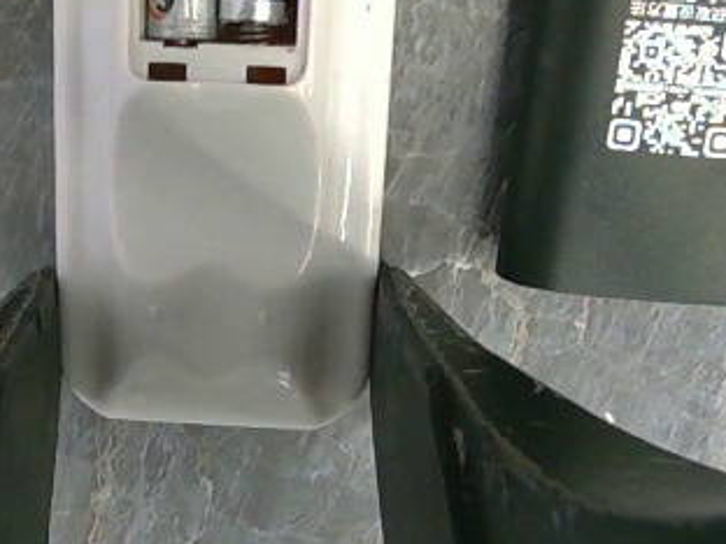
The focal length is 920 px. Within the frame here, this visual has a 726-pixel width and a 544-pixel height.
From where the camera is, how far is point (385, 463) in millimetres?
141

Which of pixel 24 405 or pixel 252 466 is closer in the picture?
pixel 24 405

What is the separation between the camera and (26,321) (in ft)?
0.381

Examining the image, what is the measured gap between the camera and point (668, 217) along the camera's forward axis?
0.457 ft

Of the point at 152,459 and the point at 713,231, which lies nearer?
the point at 713,231

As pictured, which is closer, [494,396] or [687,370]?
[494,396]

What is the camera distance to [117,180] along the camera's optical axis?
12.8 cm

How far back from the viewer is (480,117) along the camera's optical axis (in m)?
0.147

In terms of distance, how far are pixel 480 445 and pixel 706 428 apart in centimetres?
9.1

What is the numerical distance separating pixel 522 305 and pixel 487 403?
6.3 centimetres

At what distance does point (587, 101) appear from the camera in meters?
0.134

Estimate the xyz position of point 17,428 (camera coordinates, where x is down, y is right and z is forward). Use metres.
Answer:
(0.019, -0.041, 0.107)

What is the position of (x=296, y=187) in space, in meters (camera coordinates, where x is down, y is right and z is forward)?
(-0.012, -0.010, 0.131)

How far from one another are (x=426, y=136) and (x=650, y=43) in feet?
0.117

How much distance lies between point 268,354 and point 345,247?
0.066 feet

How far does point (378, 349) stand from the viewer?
0.474ft

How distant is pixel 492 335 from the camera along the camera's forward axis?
0.159 meters
